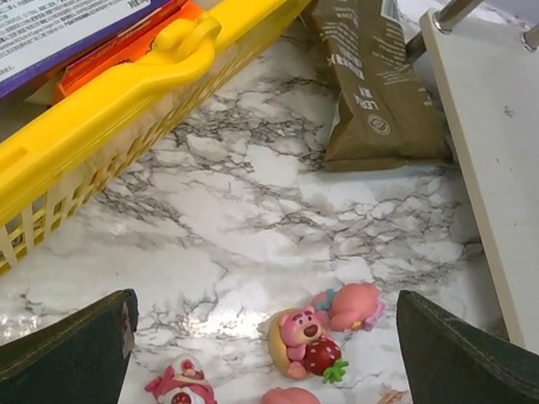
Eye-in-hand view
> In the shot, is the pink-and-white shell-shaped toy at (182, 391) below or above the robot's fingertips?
The pink-and-white shell-shaped toy at (182, 391) appears below the robot's fingertips in the shot.
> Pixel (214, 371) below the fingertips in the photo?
Yes.
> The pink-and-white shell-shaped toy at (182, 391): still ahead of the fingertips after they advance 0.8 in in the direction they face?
Yes.
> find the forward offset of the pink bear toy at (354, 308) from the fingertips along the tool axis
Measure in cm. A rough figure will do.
13 cm in the pointing direction.
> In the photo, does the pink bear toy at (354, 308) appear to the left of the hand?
No.
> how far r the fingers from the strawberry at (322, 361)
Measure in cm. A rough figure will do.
Looks like 24 cm.
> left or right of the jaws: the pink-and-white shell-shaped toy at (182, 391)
It's left for the pink-and-white shell-shaped toy at (182, 391).
